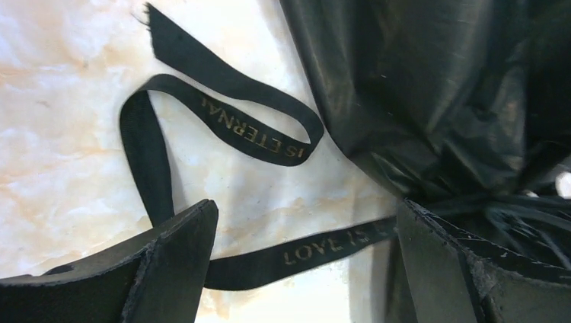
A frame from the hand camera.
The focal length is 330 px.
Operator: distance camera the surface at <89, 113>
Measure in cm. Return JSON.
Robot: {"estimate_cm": 19.5}
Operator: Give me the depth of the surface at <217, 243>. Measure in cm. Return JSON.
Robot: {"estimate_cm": 20.6}
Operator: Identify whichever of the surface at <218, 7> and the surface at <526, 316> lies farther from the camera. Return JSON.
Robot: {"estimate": "surface at <218, 7>"}
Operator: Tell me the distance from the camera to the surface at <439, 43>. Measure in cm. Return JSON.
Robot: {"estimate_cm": 17.1}
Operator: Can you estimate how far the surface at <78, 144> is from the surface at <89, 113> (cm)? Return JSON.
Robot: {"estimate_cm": 1.9}
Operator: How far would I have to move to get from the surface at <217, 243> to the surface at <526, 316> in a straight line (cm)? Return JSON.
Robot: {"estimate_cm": 17.3}
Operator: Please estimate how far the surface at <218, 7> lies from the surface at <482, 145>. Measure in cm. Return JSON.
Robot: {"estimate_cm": 18.7}
